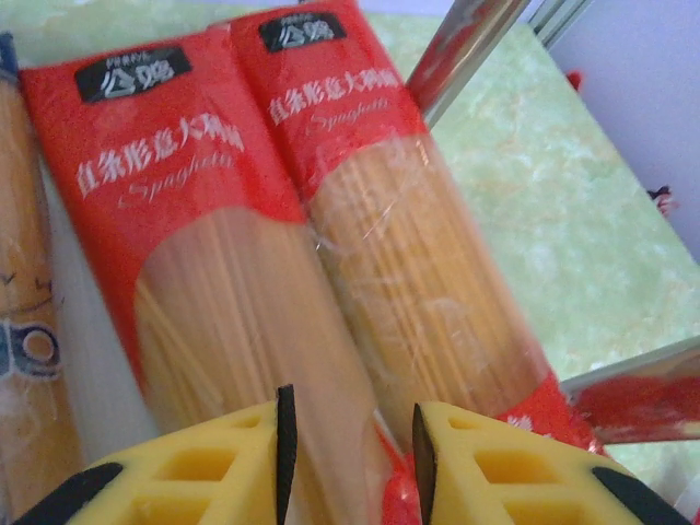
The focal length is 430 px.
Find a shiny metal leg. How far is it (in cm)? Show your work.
Position in the image: (470, 45)
Edge pixels: (438, 31), (480, 64)
Size in the image = √((480 - 438)² + (64 - 31)²) = 53 px
True size ≈ 2.3 cm
Distance from the camera = focal length × true size / size in the image = 430 × 2.3 / 53 = 18.7 cm
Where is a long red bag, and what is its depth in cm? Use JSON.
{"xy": [198, 275], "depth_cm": 13.0}
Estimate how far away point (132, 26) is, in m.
0.292
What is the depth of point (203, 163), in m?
0.143
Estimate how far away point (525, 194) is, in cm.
36.9
